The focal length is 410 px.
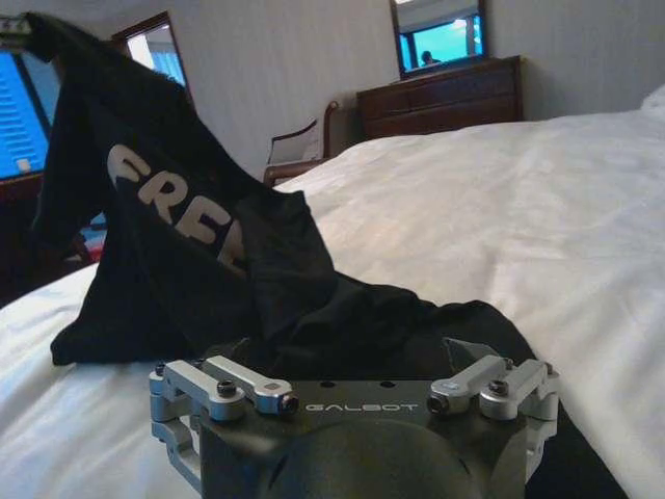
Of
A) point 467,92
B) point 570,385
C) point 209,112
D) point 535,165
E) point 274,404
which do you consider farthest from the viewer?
point 209,112

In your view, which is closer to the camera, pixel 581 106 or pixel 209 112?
pixel 581 106

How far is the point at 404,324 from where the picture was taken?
30.8 centimetres

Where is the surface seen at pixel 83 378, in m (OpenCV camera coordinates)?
(-0.212, 0.110, 0.351)

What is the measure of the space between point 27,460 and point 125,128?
0.255 metres

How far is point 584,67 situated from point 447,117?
3.217ft

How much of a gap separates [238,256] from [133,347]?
0.391 ft

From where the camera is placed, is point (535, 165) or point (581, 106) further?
point (581, 106)

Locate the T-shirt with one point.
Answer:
(198,250)

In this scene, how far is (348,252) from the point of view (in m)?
0.529

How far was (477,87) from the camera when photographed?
8.761 ft

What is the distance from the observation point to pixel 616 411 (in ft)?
0.713

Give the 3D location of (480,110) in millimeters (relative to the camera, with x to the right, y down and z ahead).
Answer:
(1024, -954, 2714)

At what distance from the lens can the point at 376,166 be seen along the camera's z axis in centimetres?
98.2

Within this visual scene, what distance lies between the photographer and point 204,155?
38.3cm

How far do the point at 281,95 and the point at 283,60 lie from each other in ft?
0.972

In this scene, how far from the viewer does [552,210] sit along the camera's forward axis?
507 mm

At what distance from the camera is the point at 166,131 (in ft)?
1.202
